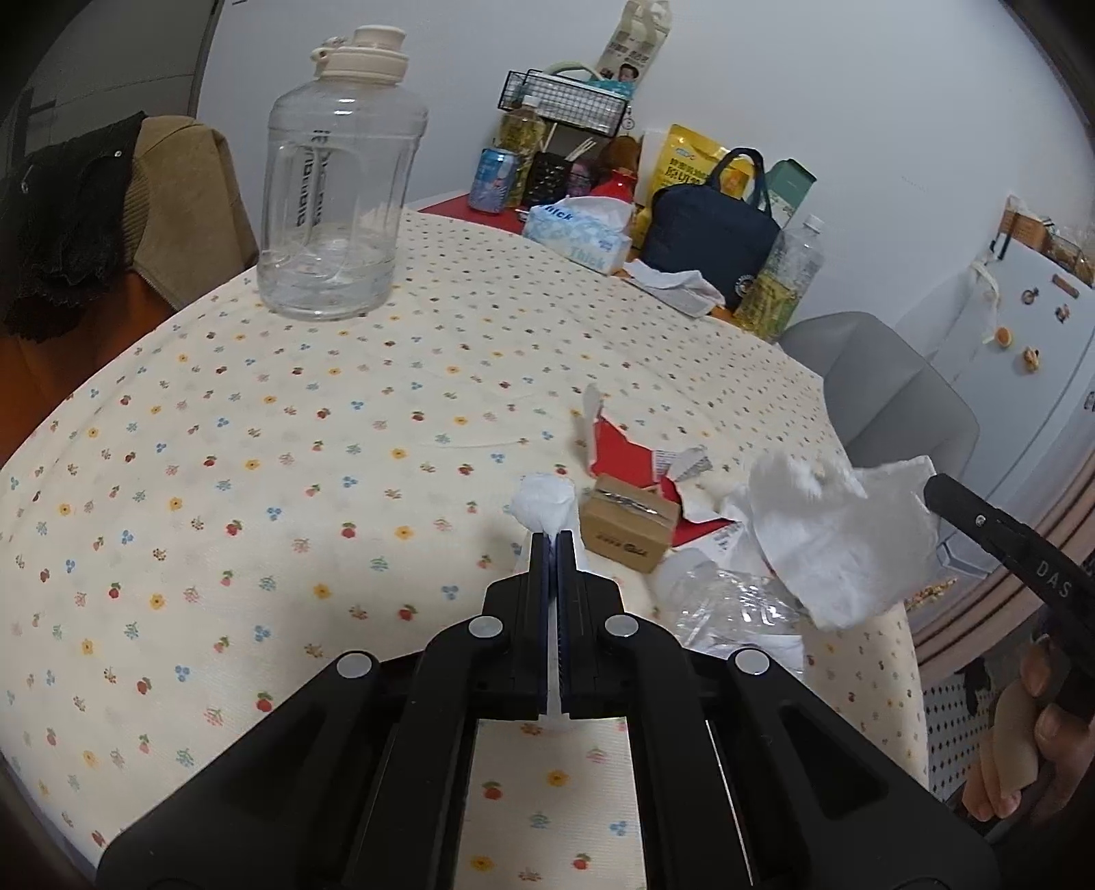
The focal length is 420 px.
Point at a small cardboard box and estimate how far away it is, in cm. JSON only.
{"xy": [627, 531], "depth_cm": 19.6}
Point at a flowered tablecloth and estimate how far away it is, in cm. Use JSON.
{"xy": [274, 480], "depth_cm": 17.5}
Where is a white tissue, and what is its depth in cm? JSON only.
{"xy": [545, 504], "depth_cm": 13.4}
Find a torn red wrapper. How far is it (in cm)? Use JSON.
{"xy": [623, 459], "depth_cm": 26.3}
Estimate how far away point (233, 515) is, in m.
0.152
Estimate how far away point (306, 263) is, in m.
0.250
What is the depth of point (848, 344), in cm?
66.6
